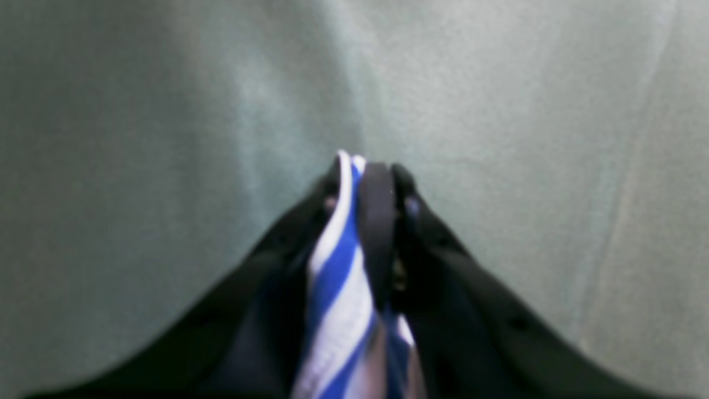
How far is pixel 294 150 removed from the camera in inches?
4.92

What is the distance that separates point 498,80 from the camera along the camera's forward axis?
0.454 feet

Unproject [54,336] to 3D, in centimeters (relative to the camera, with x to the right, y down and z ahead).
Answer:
(-8.6, 3.9, 10.0)

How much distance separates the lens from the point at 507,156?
0.132 metres

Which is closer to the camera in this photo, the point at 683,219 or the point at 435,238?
the point at 435,238

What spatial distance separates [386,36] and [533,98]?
0.062 meters

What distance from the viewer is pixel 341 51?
0.427ft

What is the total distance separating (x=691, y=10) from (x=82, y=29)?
25.1 cm

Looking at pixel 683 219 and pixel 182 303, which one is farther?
pixel 683 219

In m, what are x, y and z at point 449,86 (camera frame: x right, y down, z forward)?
(0.036, -0.043, 0.136)

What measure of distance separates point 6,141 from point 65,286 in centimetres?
4.9

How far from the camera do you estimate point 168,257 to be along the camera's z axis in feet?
0.354

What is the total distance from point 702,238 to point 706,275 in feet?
0.048

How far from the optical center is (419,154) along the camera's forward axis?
13.0cm

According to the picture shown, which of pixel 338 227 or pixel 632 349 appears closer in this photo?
pixel 338 227

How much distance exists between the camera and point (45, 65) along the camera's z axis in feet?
0.380

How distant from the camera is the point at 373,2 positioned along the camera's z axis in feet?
0.439

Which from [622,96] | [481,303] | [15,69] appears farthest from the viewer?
[622,96]

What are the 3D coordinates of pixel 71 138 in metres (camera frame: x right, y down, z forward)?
(-0.089, -0.019, 0.112)

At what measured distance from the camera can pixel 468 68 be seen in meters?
0.138

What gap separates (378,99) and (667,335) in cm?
13.9

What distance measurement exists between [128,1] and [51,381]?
0.123 metres

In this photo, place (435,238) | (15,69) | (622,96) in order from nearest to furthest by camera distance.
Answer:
(435,238), (15,69), (622,96)
